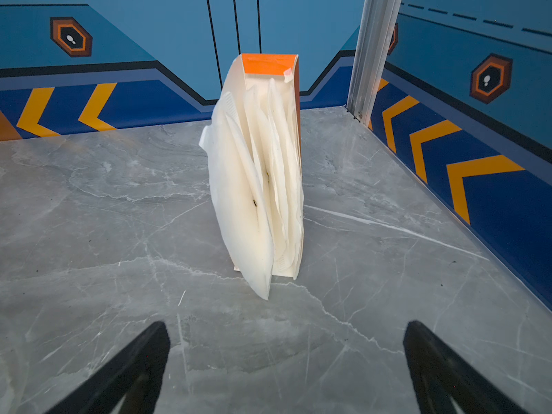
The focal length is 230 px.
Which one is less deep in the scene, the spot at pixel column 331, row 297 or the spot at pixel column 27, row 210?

the spot at pixel column 331, row 297

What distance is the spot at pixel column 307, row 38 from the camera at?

390 millimeters

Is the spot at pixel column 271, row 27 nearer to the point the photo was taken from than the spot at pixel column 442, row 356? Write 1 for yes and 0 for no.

0

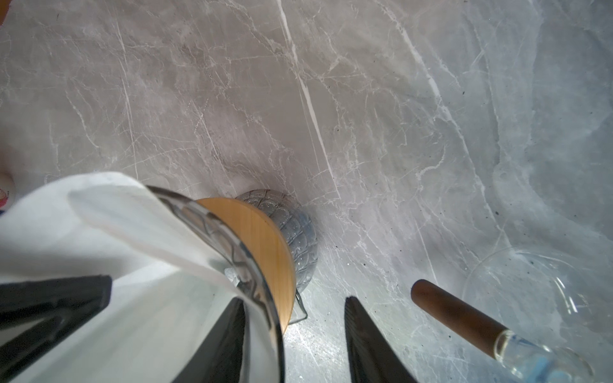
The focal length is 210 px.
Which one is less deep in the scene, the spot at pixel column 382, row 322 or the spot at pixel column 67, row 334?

the spot at pixel column 67, row 334

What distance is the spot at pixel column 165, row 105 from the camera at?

256 millimeters

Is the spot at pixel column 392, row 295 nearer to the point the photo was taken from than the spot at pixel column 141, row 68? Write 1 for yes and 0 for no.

1

